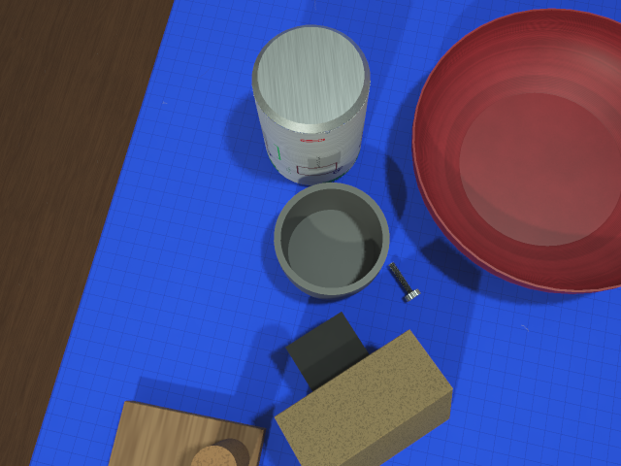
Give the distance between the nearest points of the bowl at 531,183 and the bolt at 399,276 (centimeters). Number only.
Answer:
4.3
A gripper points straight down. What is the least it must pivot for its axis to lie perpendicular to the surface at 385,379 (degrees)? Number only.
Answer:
16
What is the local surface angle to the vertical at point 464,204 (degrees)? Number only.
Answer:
65
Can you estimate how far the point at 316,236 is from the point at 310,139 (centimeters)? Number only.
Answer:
10.2
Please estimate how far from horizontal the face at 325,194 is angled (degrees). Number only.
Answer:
88
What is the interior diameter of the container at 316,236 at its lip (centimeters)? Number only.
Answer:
7.0
